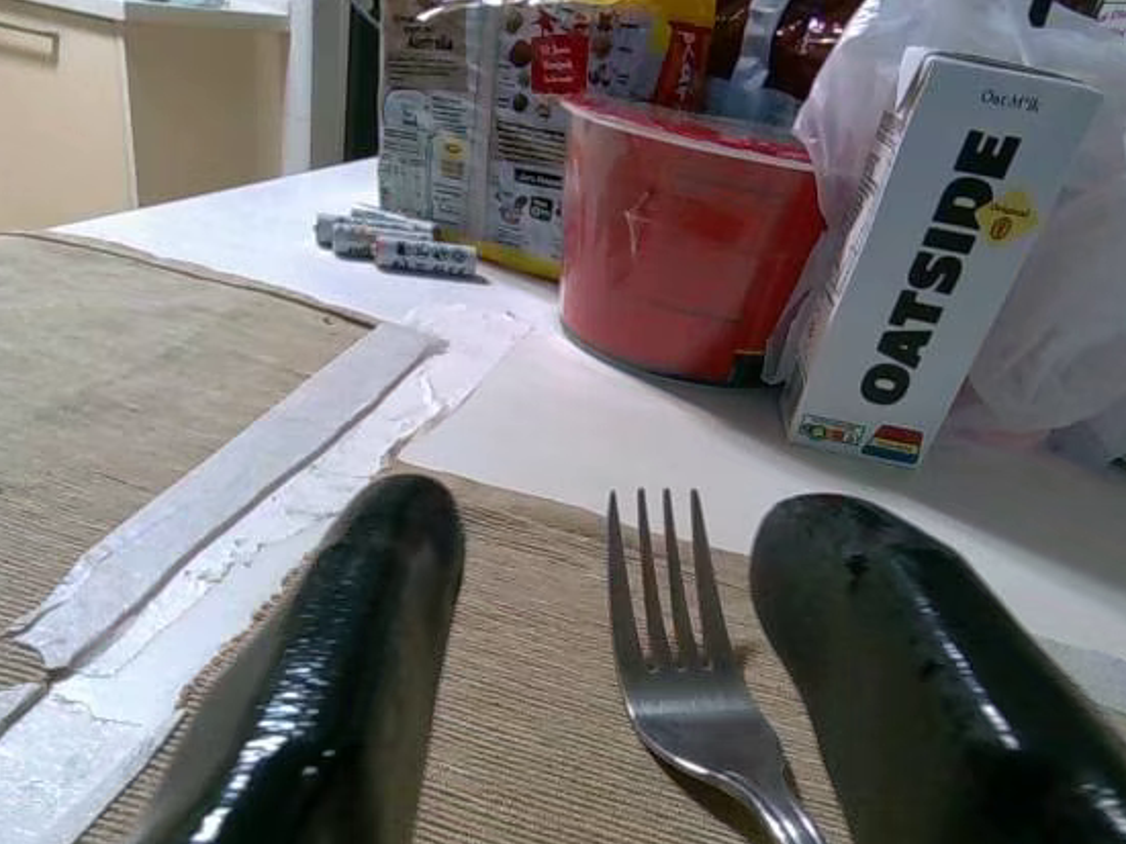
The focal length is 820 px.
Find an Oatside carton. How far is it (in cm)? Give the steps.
Position in the image: (981, 133)
Endpoints: (853, 452), (1008, 63)
Apparent size = √((1008 - 853)² + (452 - 63)²) = 419 px
Physical size ≈ 11.7 cm
Depth = focal length × physical size / apparent size = 820 × 11.7 / 419 = 22.9 cm
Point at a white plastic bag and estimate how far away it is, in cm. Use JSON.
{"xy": [1063, 362], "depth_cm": 25.6}
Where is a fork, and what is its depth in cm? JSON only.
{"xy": [691, 706], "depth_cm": 15.4}
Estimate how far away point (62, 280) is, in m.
0.286
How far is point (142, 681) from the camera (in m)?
0.140
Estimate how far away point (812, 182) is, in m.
0.260
